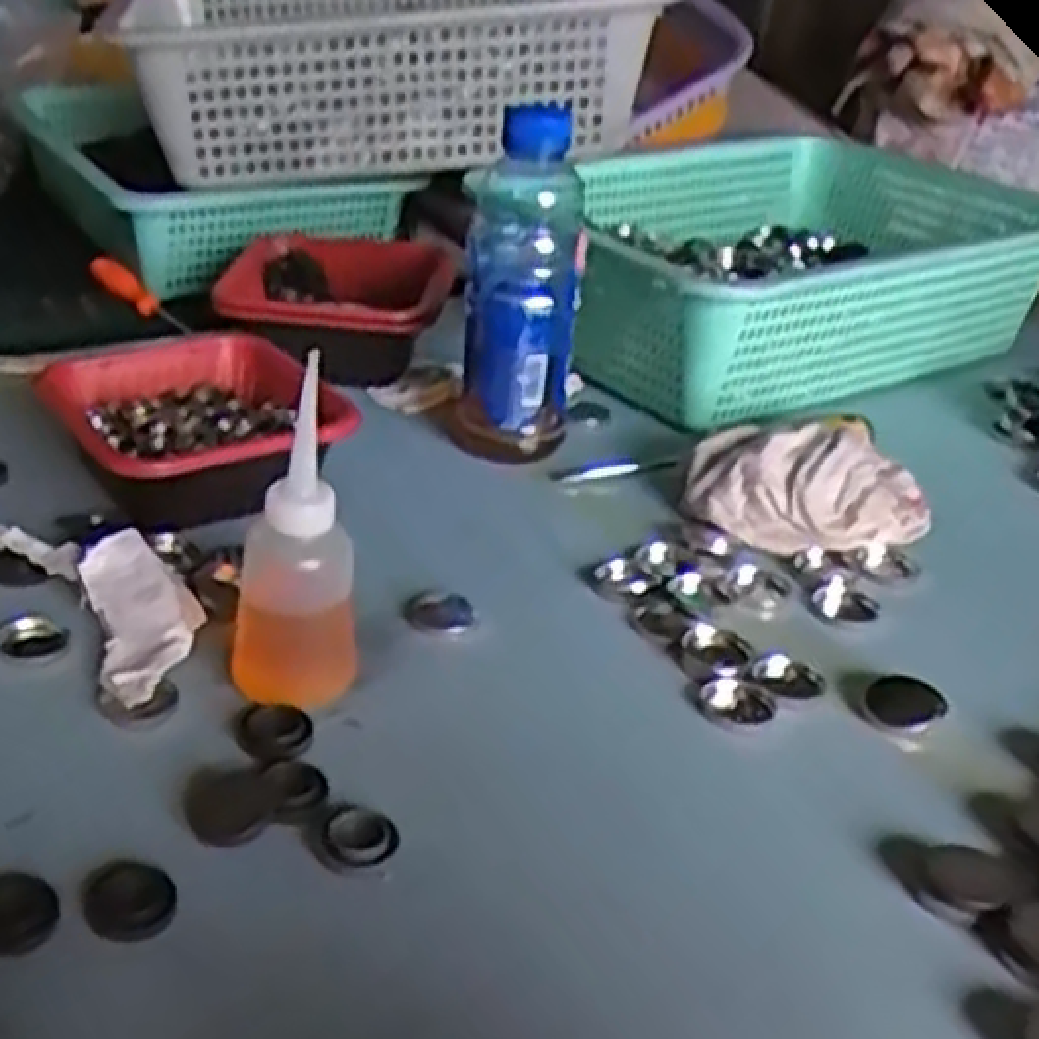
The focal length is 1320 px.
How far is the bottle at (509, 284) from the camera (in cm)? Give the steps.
Opposite edges: (539, 105), (507, 461)
Physical size ≈ 21.5 cm
Size in pixels = √((539 − 507)² + (461 − 105)²) = 357 px
Distance = focal length × physical size / size in pixels = 1320 × 21.5 / 357 = 79.5 cm
